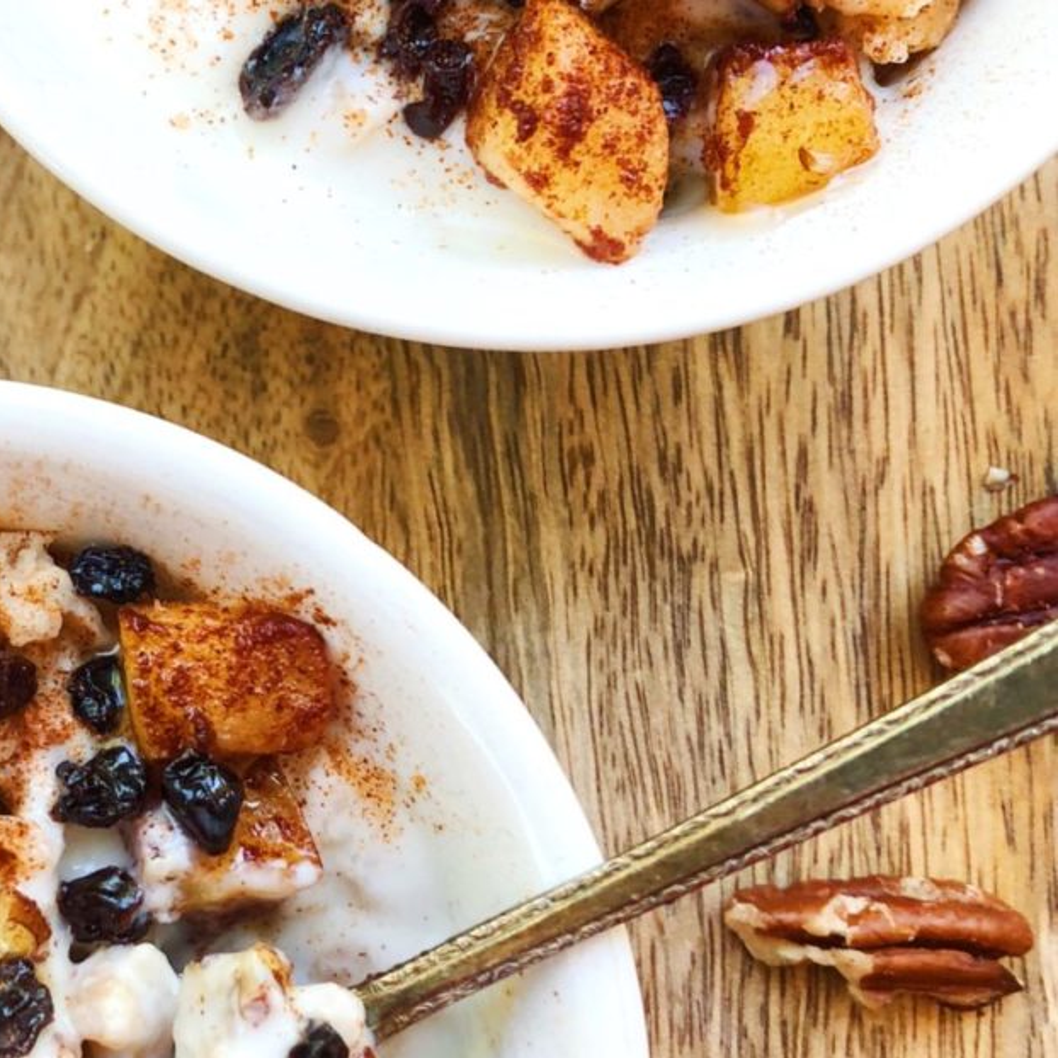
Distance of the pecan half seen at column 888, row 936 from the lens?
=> ~0.294 m
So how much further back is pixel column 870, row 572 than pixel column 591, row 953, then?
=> ~0.043 m
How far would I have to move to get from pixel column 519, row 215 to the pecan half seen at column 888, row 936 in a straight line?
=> ~0.081 m
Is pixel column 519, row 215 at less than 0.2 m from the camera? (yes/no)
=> no
